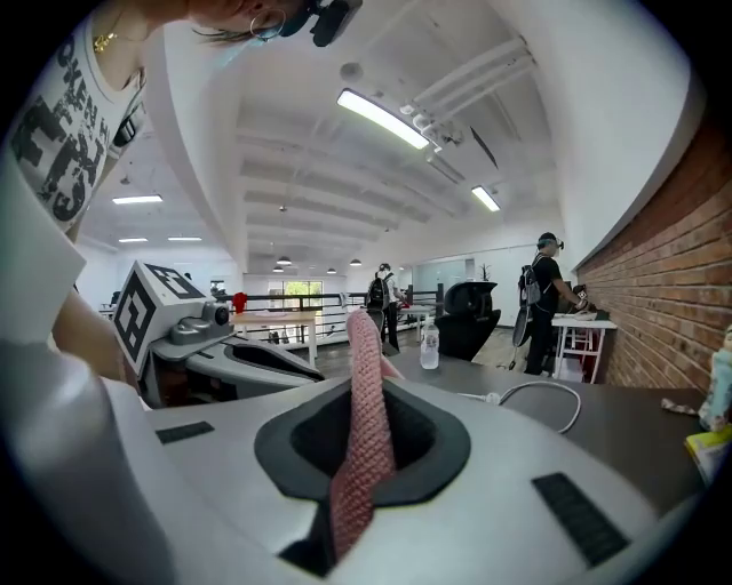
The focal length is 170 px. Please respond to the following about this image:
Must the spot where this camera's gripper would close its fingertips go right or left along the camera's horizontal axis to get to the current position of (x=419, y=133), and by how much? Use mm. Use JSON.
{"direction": "right", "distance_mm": 598}

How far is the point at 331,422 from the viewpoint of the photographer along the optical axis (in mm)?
67

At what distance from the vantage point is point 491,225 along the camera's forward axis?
13.888 ft

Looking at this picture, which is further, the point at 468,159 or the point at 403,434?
the point at 468,159

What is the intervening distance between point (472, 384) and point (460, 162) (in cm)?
292.7

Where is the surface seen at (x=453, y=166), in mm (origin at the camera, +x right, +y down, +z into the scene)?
(1304, -1918, 2161)

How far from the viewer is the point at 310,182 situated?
3228 millimetres

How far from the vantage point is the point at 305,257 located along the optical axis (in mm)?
5286

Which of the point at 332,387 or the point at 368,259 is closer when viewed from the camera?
the point at 332,387

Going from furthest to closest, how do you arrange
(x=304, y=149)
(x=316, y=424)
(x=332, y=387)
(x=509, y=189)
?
(x=509, y=189) → (x=304, y=149) → (x=332, y=387) → (x=316, y=424)

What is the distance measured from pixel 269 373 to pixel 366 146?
330.2 cm

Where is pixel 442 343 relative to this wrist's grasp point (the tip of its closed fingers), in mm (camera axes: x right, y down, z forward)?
(365, 207, 680)

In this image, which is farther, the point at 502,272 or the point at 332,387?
the point at 502,272

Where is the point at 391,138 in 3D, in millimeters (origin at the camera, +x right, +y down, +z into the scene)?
(360, -2398, 2190)

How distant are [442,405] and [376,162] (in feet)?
11.912

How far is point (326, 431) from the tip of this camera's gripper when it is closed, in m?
0.046

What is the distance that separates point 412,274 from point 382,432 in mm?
5775

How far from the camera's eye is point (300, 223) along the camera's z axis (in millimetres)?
4692

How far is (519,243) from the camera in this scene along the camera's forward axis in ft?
12.231

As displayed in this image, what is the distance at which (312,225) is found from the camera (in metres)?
4.835

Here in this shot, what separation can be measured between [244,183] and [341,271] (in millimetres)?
3606

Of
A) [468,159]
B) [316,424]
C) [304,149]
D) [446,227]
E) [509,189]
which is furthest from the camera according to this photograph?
[446,227]

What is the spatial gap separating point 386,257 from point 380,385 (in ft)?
18.552

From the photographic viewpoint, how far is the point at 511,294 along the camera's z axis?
4052mm

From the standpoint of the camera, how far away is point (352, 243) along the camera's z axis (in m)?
5.539

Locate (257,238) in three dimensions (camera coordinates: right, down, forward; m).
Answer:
(-3.545, -1.667, 4.826)

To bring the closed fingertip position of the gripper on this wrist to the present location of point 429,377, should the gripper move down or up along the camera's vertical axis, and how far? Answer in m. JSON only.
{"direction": "down", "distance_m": 0.256}
